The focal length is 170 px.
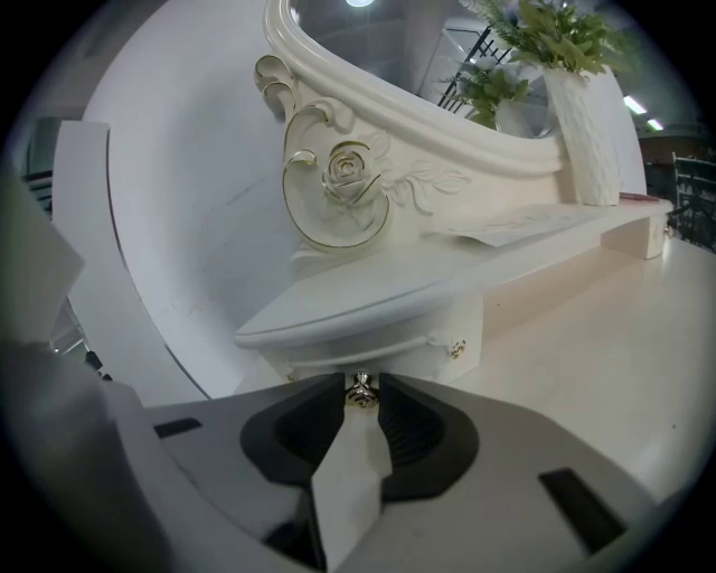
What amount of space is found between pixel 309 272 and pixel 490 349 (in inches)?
8.81

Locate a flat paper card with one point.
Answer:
(505,223)

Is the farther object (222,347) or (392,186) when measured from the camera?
(222,347)

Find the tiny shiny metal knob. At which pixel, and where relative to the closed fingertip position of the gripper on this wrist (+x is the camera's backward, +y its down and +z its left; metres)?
(361,392), offset (0.001, 0.017, -0.007)

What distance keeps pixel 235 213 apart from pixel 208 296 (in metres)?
0.196

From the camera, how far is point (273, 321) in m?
0.107

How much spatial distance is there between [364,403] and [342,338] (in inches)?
1.99

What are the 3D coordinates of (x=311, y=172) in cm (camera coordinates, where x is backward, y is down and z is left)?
(-16.9, -13.5, 5.7)

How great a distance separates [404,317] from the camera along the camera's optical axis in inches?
3.03

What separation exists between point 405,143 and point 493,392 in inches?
9.84

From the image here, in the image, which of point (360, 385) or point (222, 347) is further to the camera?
point (222, 347)

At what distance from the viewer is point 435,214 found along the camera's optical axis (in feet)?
0.576

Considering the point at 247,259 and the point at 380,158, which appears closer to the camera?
the point at 380,158

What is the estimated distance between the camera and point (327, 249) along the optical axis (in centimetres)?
20.0

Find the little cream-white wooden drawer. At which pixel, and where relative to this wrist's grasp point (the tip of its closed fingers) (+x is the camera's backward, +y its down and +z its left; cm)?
[318,359], offset (-0.6, -0.4, 2.3)

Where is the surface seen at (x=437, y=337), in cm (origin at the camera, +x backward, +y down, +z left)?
(-10.7, 3.2, -5.2)

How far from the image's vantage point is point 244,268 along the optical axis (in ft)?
0.855

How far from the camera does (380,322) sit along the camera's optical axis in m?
0.078

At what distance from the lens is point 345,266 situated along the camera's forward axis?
19.6 cm

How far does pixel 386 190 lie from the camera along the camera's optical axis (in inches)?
6.68
